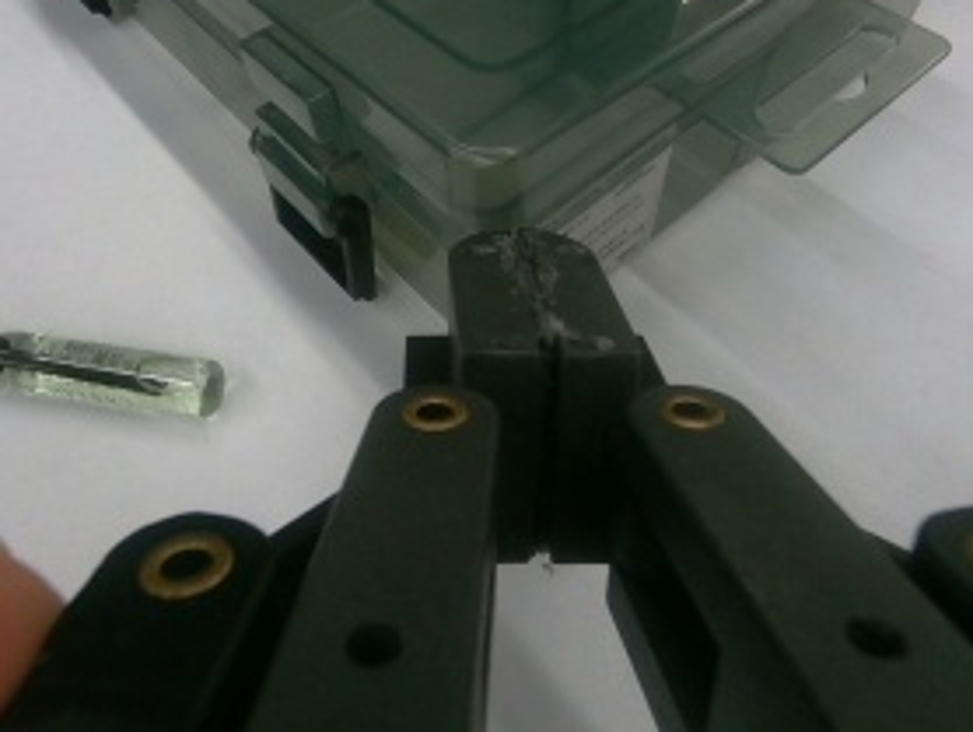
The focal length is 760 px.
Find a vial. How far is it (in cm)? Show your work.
Position in the image: (43, 366)
Opposite edges: (74, 402), (83, 343)
Size in pixels = sqrt((83 - 74)^2 + (402 - 343)^2) = 60 px
Physical size: about 1.0 cm
Depth = focal length * physical size / size in pixels = 760 * 1.0 / 60 = 12.7 cm
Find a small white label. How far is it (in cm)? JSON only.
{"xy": [614, 225], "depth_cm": 12.7}
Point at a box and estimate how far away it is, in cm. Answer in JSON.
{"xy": [712, 29], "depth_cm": 11.1}
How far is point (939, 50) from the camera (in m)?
0.121
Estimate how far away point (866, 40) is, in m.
0.123
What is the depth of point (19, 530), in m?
0.122
